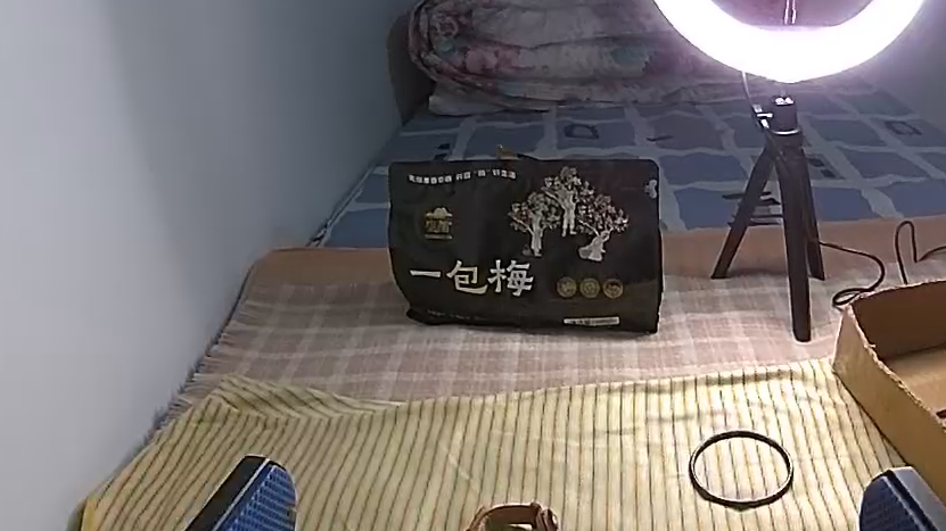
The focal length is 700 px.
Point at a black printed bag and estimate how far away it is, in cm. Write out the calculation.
Location: (513, 243)
Edge pixels: (389, 245), (660, 245)
Size in pixels = 660 - 389 = 271 px
Actual size ≈ 23.7 cm
Depth = focal length * actual size / size in pixels = 700 * 23.7 / 271 = 61.2 cm
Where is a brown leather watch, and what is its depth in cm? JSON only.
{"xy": [533, 520], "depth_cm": 40.4}
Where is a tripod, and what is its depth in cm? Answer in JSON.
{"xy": [786, 156], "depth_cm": 57.0}
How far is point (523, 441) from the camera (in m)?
0.480
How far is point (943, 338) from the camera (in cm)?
53.3
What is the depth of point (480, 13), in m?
1.216
